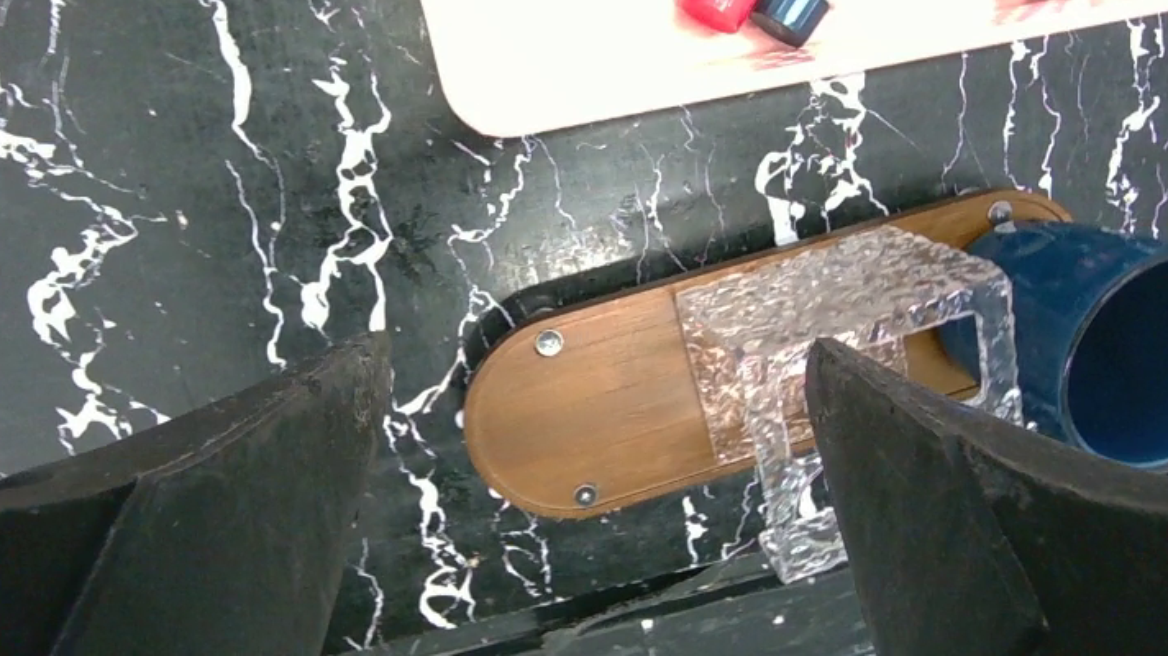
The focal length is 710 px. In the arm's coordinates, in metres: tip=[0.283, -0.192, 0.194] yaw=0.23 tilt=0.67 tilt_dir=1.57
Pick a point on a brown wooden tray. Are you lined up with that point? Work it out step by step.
Brown wooden tray: pixel (581, 417)
Where the gripper would land, going straight down: (529, 219)
Error right in the image ~ 0.020 m
Error up in the image ~ -0.087 m
Image right, in the arm's axes = (cos(yaw), sin(yaw)) = (cos(0.23), sin(0.23)) = (0.974, 0.228)
Image up, in the arm's axes = (-sin(yaw), cos(yaw)) = (-0.228, 0.974)
Move = error right * image right + error up * image up = 0.020 * (0.974, 0.228) + (-0.087) * (-0.228, 0.974) = (0.039, -0.080) m
New position = tip + move = (0.283, -0.192) + (0.039, -0.080) = (0.322, -0.272) m
Distance to move = sqrt(0.039**2 + (-0.080)**2) = 0.089 m
Lined up (within 0.02 m)? 0.089 >= 0.02, so no
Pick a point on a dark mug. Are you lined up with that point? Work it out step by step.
Dark mug: pixel (1142, 318)
Where the gripper would land, going straight down: (529, 219)
Error right in the image ~ 0.264 m
Error up in the image ~ -0.040 m
Image right, in the arm's axes = (cos(yaw), sin(yaw)) = (cos(0.23), sin(0.23)) = (0.974, 0.228)
Image up, in the arm's axes = (-sin(yaw), cos(yaw)) = (-0.228, 0.974)
Move = error right * image right + error up * image up = 0.264 * (0.974, 0.228) + (-0.040) * (-0.228, 0.974) = (0.266, 0.021) m
New position = tip + move = (0.283, -0.192) + (0.266, 0.021) = (0.549, -0.171) m
Distance to move = sqrt(0.266**2 + 0.021**2) = 0.267 m
Lined up (within 0.02 m)? 0.267 >= 0.02, so no
